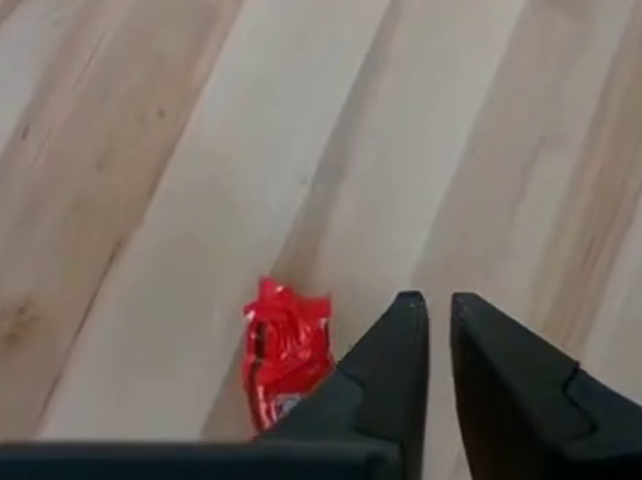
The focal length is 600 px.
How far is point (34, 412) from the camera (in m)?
0.177
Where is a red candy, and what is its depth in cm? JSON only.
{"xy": [289, 363], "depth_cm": 18.7}
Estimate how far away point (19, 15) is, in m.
0.173
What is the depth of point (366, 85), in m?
0.205
